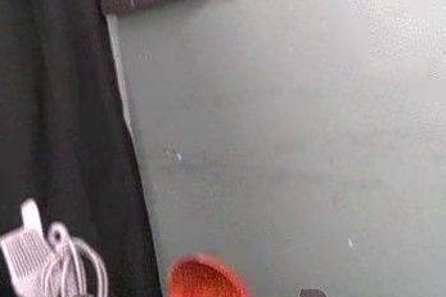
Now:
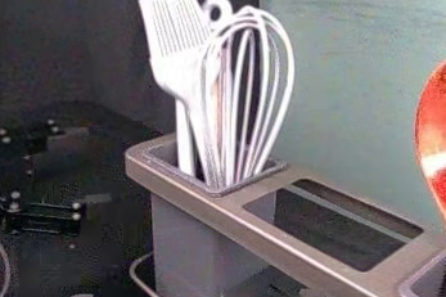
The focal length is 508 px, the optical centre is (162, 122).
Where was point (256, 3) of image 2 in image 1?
[135, 174]
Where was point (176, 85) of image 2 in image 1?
[31, 295]
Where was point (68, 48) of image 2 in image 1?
out of view
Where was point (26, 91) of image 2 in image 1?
out of view
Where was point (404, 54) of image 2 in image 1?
[257, 202]
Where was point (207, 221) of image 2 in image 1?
out of view
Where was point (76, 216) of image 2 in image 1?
out of view
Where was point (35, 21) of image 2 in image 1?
out of view
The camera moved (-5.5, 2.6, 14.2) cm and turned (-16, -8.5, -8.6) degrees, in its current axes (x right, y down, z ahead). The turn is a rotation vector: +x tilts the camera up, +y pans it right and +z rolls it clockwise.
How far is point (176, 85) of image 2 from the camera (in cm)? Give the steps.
In image 1: (31, 295)
Lens distortion: small
Without the rotation = (31, 295) rotated by (16, 8.5, 8.6) degrees = (101, 130)
Disparity in x = 101 - 176 = -75 px
Pixels from centre = 101 - 162 = -61 px
Depth = (focal length · move right - pixels from centre · move ahead) / disparity = (508 · (-5.5) - (-61) · 14.2) / (-75) = (-2794 - (-866.2)) / (-75) = -1927.8 / (-75) = 25.7 cm
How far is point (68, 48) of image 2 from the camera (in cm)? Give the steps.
In image 1: out of view, so can't triangulate
Estimated depth ≈ 83.4 cm
